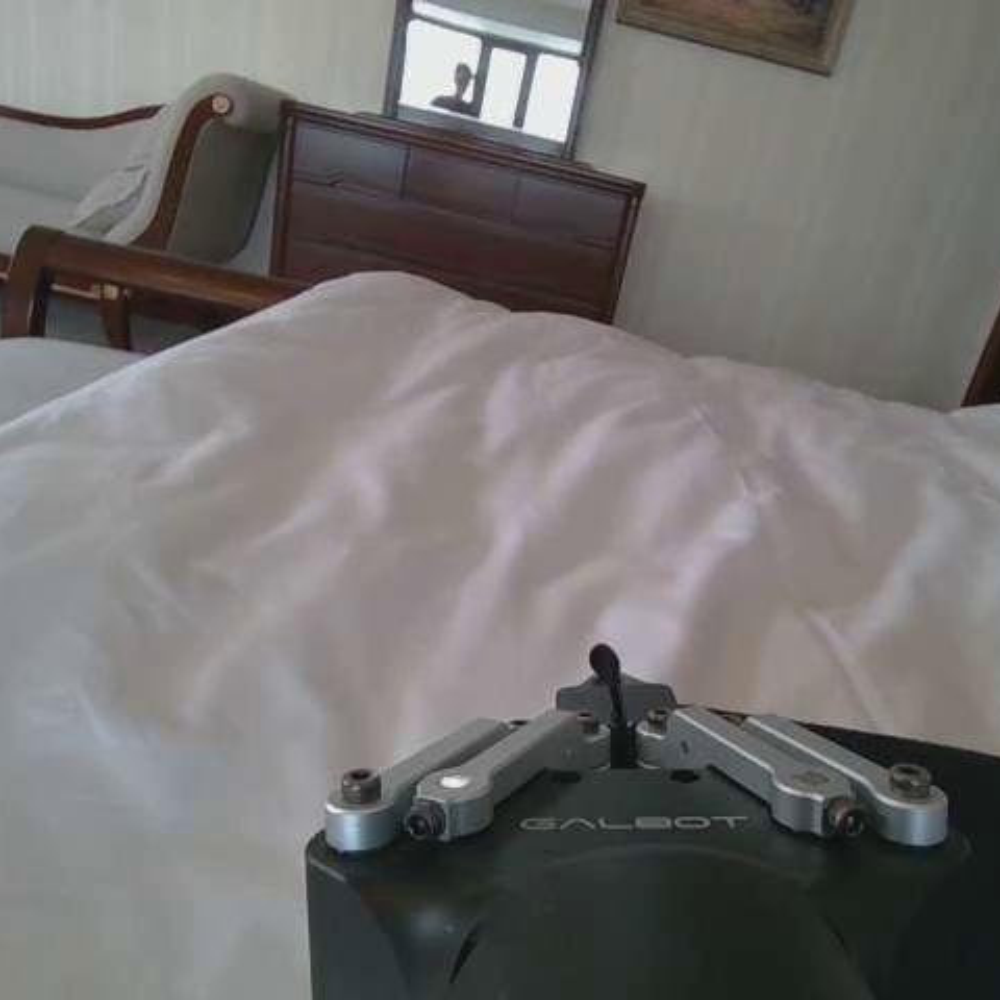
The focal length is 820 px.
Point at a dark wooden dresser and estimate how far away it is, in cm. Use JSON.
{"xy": [459, 209], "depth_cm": 262.4}
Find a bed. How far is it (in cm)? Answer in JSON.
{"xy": [519, 503], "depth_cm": 54.1}
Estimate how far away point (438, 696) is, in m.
0.34
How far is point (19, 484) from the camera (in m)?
0.37
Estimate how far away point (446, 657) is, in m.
0.36
